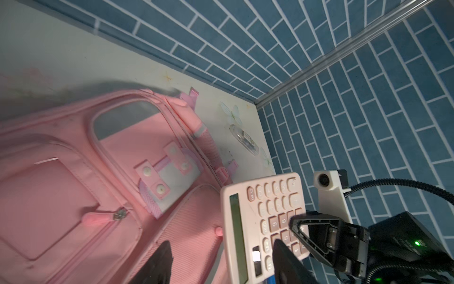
Of left or right, which half of the picture lacks the part of the bag near column 114, row 175?
right
If the gripper must move away from the white calculator near column 260, row 203, should it shift left or right in this view?
left
If the camera pans left, will the bag near column 114, row 175 drift toward the middle of the frame?
yes
